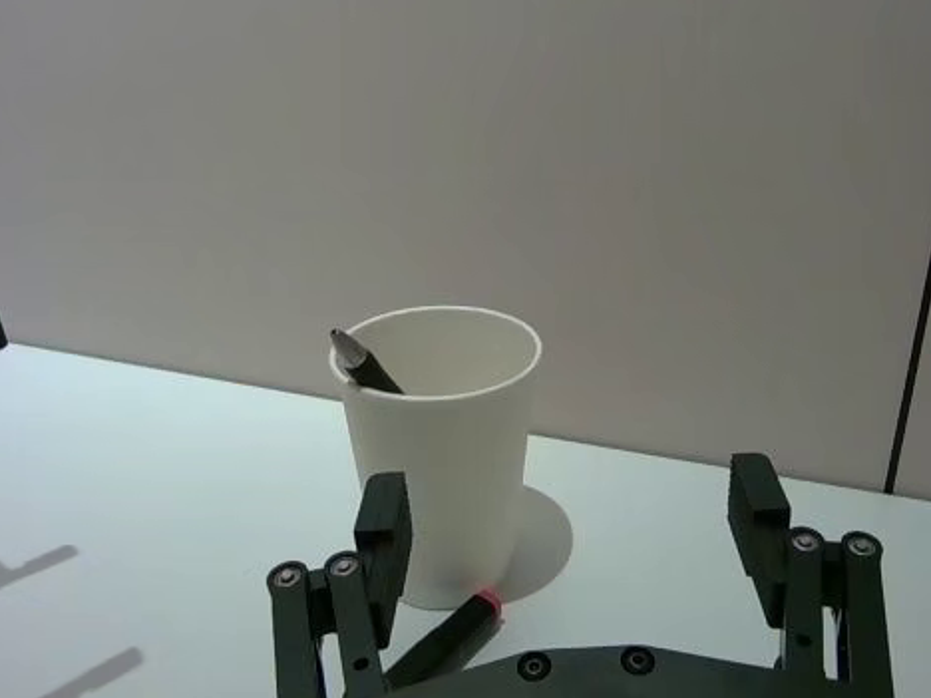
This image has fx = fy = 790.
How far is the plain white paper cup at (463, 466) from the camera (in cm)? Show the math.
Physical size ≈ 13.3 cm
Opposite edges: (423, 306), (494, 585)
Apparent size = √((494 − 423)² + (585 − 306)²) = 288 px
Depth = focal length × physical size ÷ apparent size = 790 × 13.3 ÷ 288 = 36.5 cm
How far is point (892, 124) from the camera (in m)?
0.363
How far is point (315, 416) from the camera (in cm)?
50.1
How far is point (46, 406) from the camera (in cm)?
51.3
